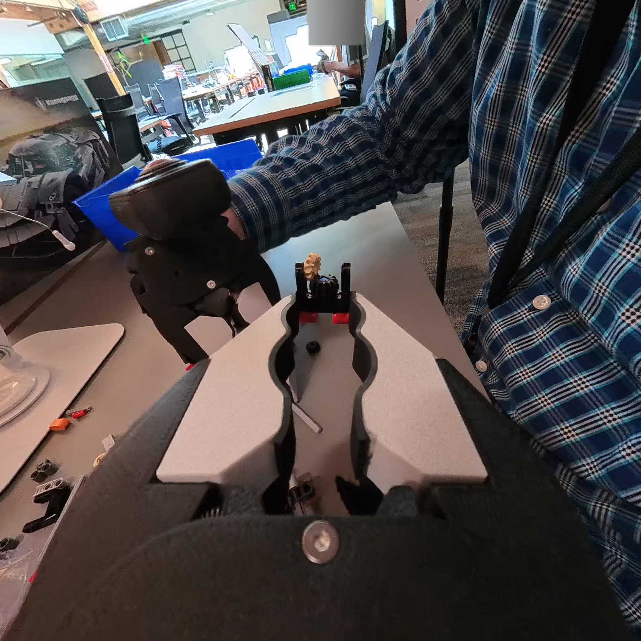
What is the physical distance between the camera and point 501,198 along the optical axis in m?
0.255

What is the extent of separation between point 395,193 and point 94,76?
267.07 inches

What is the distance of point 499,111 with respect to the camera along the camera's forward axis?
228mm

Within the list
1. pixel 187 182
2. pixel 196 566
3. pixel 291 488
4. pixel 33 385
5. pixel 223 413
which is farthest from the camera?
pixel 33 385

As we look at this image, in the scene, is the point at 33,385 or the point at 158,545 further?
the point at 33,385

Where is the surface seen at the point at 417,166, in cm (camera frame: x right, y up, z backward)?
(11.3, 17.8, -35.9)

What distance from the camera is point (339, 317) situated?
148mm

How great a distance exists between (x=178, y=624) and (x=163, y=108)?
5.940 m

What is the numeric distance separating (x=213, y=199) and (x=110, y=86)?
22.529 ft

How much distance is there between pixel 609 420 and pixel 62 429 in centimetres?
41.5

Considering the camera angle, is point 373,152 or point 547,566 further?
point 373,152

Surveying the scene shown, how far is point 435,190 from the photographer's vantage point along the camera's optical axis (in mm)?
2388

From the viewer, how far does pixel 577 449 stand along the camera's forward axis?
17.1 centimetres

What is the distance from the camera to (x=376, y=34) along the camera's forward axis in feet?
5.761

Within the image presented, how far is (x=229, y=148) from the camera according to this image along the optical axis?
649 mm

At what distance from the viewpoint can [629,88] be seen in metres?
0.136

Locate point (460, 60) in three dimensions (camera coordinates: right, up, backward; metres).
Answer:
(0.123, 0.227, -0.274)

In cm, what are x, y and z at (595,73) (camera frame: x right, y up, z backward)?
(13.9, 12.5, -15.7)

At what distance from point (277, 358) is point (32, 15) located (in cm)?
823.2

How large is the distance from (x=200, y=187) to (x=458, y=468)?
0.473ft

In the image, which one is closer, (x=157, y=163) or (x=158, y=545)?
(x=158, y=545)

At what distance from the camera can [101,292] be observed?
48.6cm

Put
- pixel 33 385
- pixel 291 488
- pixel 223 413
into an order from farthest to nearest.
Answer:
1. pixel 33 385
2. pixel 291 488
3. pixel 223 413
